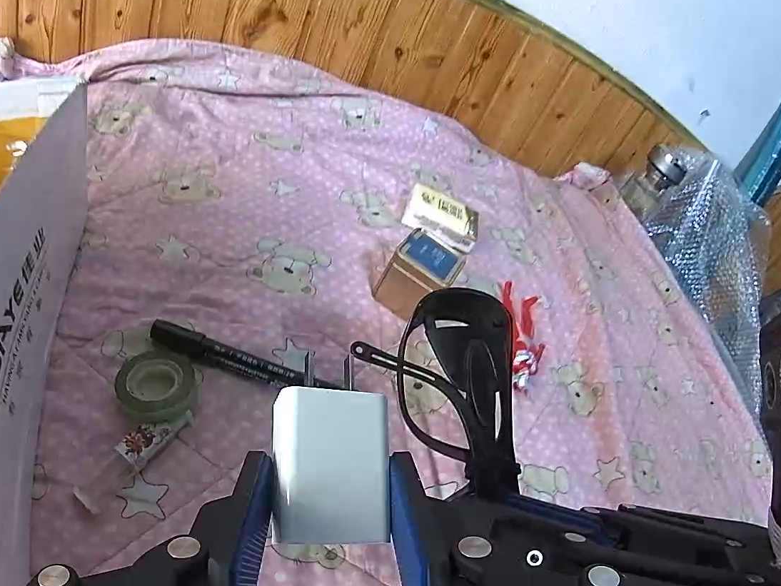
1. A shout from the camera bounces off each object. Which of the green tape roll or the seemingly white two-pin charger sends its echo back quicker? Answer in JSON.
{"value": "the seemingly white two-pin charger"}
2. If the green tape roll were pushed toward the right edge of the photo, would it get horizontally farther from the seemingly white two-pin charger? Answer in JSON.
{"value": "no"}
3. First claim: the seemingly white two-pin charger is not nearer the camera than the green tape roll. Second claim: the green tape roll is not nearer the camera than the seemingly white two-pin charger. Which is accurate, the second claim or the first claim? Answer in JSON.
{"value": "the second claim"}
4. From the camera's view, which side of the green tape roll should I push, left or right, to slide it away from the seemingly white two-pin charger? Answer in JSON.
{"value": "right"}
